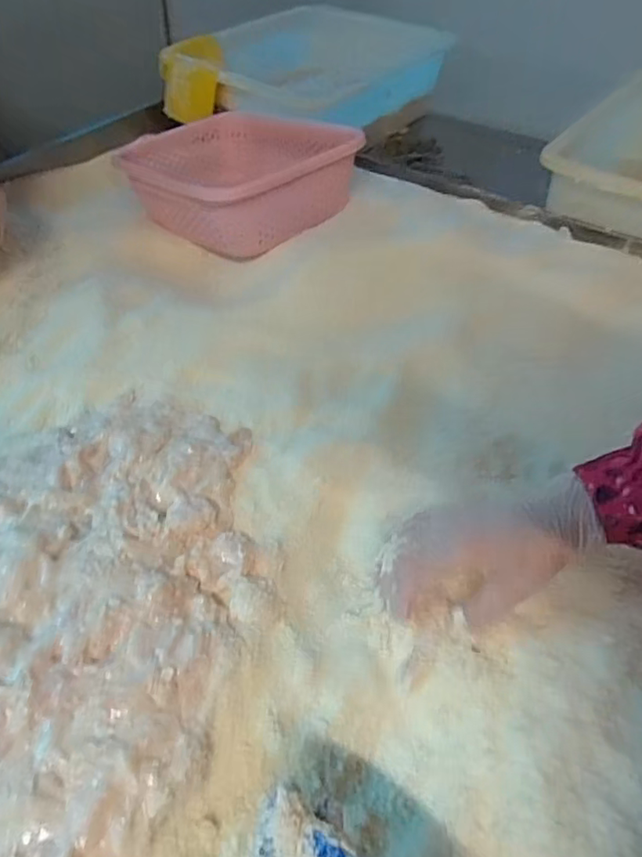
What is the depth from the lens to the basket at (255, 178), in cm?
82.2
